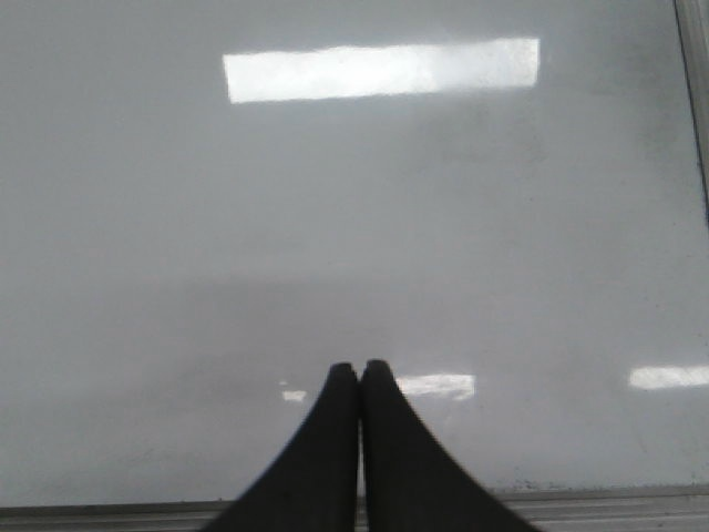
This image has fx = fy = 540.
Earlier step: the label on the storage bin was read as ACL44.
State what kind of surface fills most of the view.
A smooth, glossy pale grey panel
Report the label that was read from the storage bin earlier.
ACL44
Depth comparison between pixel <43, 493> and pixel <334, 62>: which is farther? Format: JSON
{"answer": "pixel <334, 62>"}
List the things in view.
A pale grey framed panel, bright light reflections on it, and two dark gripper fingers.
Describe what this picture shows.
Two dark, tapering gripper fingers point toward a plain pale grey panel with bright light reflections and a metallic-looking frame along its edges.
